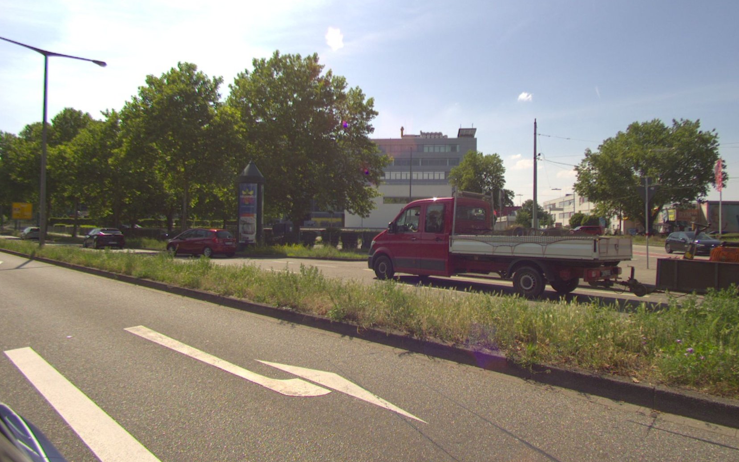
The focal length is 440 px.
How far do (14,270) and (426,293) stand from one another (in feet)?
46.5

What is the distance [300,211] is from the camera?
33.7 metres

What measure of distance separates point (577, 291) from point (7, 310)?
414 inches

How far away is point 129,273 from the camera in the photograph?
1165 centimetres

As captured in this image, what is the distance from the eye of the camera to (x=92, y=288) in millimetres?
10693

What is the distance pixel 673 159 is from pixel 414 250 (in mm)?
79434

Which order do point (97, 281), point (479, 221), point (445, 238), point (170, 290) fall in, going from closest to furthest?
point (170, 290)
point (479, 221)
point (445, 238)
point (97, 281)

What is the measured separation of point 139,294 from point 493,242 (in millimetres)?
7751

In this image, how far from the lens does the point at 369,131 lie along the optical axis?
37893mm

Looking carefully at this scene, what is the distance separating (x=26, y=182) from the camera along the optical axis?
50.4 m

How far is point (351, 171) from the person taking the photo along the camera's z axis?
125 feet

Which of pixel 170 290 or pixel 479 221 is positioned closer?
pixel 170 290

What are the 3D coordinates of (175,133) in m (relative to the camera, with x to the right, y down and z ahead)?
(-12.77, -6.26, 29.60)

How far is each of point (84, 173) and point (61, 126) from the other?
18.5 meters

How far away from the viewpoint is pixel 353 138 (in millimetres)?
35672

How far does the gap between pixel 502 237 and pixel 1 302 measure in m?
10.9

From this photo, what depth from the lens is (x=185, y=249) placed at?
2345 cm

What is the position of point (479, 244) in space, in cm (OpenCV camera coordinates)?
(259, 29, 1031)

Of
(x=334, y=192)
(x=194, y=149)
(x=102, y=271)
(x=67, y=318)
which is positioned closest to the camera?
(x=67, y=318)

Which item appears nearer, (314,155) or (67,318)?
(67,318)

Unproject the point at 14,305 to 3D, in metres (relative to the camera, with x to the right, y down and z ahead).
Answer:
(-6.58, 1.35, 8.56)

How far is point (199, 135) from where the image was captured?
29.1m

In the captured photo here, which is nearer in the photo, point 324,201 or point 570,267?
point 570,267
